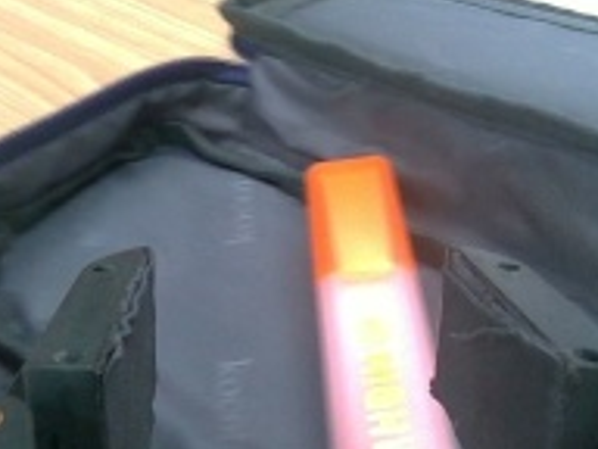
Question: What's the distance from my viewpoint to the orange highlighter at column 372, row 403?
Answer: About 0.144 metres.

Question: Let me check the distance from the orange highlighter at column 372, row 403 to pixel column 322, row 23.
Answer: My estimate is 0.137 metres.

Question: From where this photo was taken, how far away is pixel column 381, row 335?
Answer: 0.155 metres or so.

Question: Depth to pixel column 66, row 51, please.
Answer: 0.292 metres or so.

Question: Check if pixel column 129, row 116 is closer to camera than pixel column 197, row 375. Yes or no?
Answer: no

